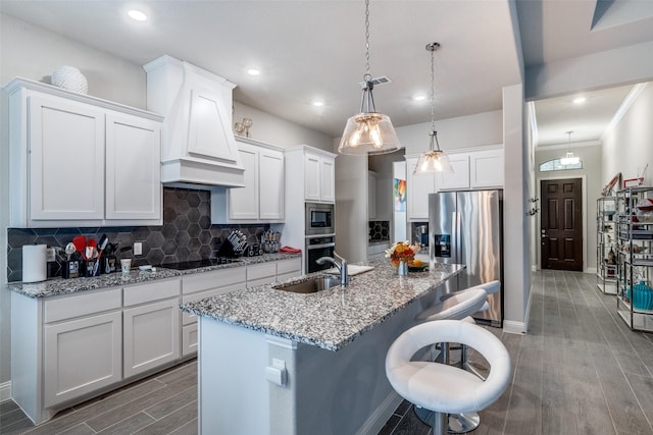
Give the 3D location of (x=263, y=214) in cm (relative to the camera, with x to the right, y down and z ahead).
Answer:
(-78, -4, 420)

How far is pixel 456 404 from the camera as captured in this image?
1.27 metres

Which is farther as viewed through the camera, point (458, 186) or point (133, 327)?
point (458, 186)

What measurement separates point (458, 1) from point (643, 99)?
398cm

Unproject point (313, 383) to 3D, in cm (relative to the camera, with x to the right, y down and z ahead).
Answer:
(-6, 76, 153)

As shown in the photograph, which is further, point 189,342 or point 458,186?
point 458,186

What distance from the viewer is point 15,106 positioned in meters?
2.37

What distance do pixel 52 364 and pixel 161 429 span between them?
85cm

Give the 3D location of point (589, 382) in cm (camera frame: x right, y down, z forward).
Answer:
(208, 131, 267)

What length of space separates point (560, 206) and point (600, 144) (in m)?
1.57

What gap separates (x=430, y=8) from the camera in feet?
7.73

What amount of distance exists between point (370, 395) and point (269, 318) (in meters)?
1.00

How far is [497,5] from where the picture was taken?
2312mm

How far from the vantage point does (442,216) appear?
4305 millimetres

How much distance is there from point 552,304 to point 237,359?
515 cm

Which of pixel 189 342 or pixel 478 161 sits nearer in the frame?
pixel 189 342

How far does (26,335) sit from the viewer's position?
7.47 feet

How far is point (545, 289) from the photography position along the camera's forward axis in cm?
597

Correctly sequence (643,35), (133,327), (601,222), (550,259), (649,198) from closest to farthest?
(133,327) < (643,35) < (649,198) < (601,222) < (550,259)

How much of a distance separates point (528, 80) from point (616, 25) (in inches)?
37.8

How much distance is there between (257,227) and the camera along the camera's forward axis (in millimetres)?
4480

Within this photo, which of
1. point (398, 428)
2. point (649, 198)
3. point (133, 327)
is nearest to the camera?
point (398, 428)

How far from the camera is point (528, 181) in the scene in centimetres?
448
